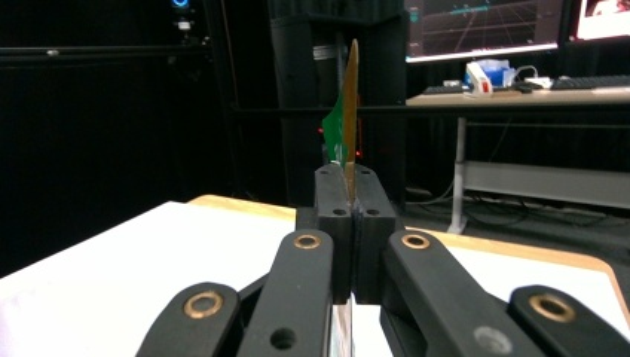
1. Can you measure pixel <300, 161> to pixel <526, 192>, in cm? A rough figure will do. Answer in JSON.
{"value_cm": 111}
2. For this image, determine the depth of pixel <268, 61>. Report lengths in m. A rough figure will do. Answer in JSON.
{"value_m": 1.47}
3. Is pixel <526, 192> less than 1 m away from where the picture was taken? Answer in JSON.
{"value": false}
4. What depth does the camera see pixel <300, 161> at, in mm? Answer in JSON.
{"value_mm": 1735}
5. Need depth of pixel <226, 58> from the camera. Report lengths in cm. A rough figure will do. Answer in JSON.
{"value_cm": 149}
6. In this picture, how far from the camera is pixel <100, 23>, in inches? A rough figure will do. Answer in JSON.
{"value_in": 45}
